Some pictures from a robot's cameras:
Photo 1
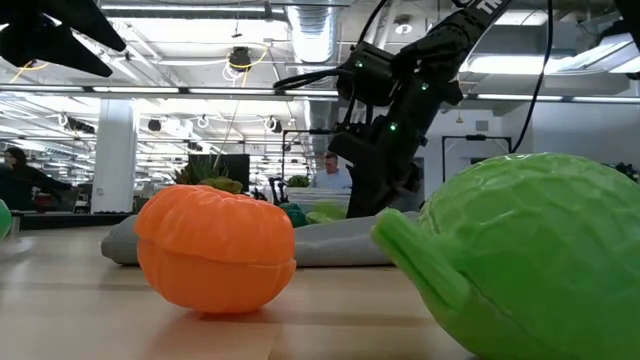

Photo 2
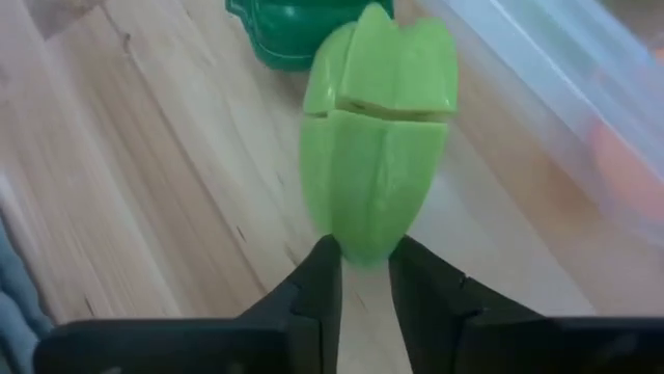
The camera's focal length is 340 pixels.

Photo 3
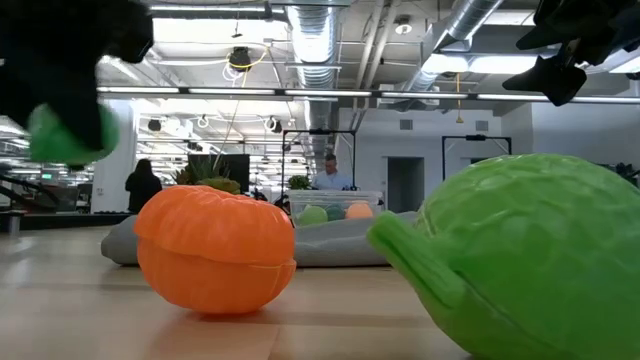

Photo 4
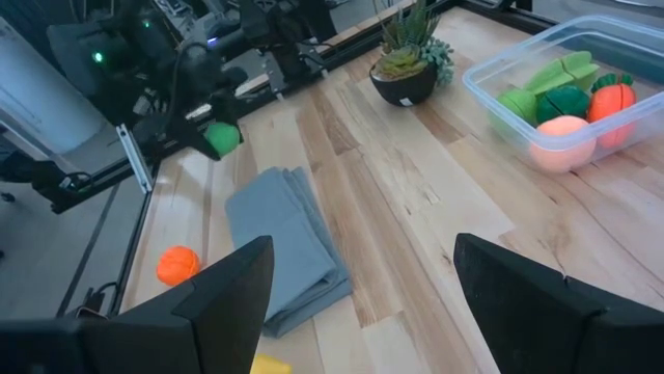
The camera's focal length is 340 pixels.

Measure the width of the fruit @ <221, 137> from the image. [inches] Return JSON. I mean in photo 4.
{"value_in": 1.7}
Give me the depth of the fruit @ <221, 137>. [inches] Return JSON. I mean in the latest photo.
{"value_in": 19.1}
